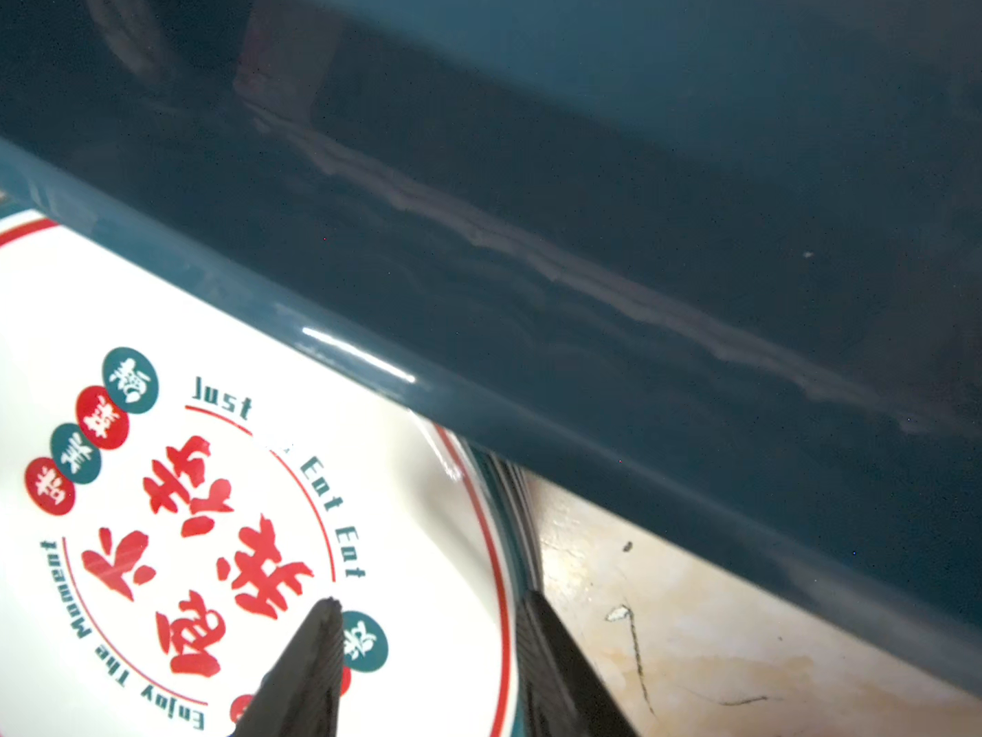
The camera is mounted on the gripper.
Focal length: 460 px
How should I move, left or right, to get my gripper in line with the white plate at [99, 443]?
left

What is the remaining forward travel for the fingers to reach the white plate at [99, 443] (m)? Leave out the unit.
0.056

